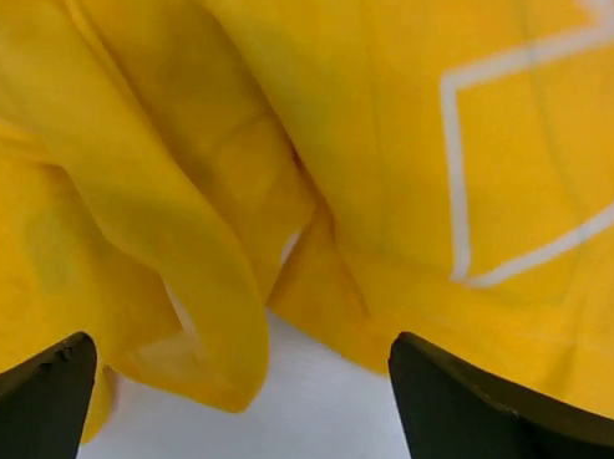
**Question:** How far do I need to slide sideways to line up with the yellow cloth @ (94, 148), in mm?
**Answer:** left 52 mm

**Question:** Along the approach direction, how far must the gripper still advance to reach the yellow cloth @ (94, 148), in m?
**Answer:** roughly 0.063 m

